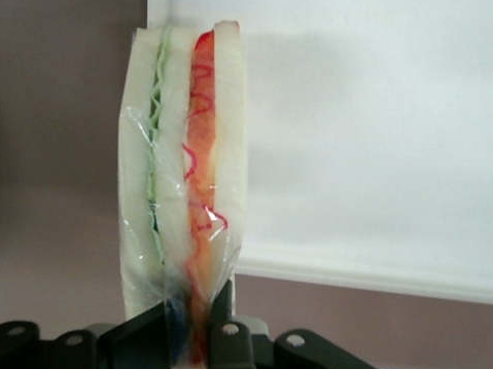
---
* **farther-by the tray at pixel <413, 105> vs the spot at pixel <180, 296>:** 11 cm
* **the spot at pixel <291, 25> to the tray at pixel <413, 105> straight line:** 9 cm
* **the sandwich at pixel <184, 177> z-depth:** 16 cm
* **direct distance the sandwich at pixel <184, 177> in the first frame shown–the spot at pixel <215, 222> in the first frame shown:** 2 cm
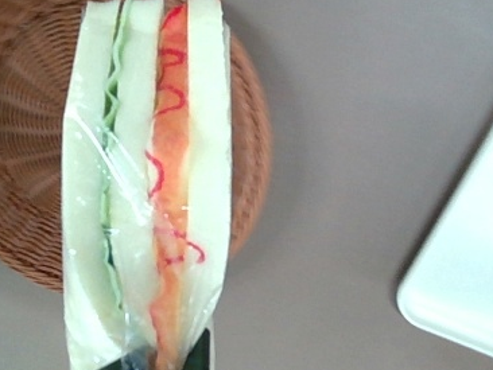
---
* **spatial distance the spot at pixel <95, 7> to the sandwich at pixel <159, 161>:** 7 cm
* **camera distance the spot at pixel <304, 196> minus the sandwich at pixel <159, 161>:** 31 cm
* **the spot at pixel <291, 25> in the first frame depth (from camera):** 23 cm
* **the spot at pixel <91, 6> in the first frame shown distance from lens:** 23 cm
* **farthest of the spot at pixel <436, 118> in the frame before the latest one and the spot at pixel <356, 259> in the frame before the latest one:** the spot at pixel <356, 259> in the frame before the latest one
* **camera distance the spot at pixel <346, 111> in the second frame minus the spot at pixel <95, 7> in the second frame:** 26 cm
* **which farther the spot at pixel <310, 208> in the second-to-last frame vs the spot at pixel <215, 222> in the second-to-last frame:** the spot at pixel <310, 208> in the second-to-last frame
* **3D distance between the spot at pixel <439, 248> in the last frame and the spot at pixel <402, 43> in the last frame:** 18 cm
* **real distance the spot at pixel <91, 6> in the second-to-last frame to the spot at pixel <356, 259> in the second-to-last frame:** 26 cm
